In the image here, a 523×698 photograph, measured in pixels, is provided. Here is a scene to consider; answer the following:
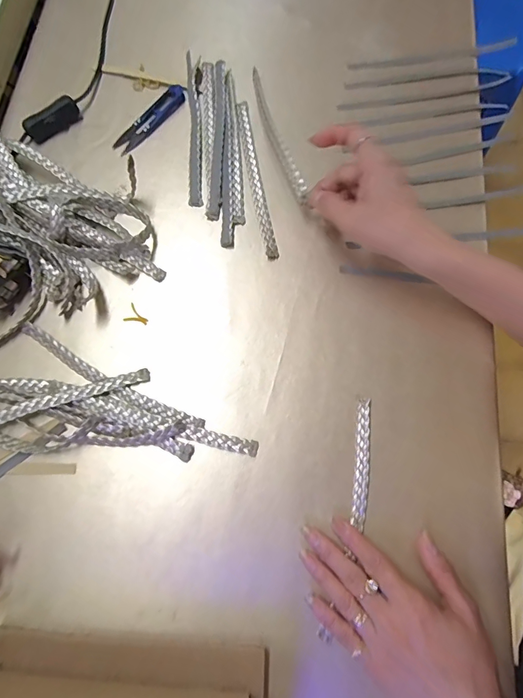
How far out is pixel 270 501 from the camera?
325mm

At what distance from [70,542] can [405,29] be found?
2.086ft

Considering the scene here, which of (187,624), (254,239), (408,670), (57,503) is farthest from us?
(254,239)

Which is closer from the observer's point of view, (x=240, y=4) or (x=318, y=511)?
(x=318, y=511)

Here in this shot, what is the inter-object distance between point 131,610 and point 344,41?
61.5cm

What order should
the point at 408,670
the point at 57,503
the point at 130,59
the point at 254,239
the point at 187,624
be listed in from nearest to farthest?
the point at 408,670 → the point at 187,624 → the point at 57,503 → the point at 254,239 → the point at 130,59

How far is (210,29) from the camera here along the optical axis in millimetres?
462

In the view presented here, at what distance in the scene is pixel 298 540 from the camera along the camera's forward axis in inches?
12.38

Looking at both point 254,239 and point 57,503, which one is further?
point 254,239

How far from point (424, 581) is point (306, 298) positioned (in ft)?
0.835

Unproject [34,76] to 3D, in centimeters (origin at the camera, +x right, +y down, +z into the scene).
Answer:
(-26.4, -31.6, 45.5)

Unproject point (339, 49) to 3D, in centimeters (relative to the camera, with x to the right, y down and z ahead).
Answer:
(9.1, -34.8, 45.5)

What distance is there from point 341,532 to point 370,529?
2.7 cm

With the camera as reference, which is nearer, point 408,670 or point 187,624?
point 408,670

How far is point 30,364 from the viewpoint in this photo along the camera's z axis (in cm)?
36.3

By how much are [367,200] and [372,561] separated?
28.2 cm

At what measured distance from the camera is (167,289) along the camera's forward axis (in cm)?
38.0

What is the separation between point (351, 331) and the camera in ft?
1.200

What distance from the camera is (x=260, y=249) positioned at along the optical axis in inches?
15.15

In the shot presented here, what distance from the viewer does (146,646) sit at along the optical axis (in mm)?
295

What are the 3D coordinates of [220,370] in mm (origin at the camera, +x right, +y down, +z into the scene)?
(-37, 20, 358)

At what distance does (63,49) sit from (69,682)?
2.069 ft

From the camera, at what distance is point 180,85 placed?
1.445ft
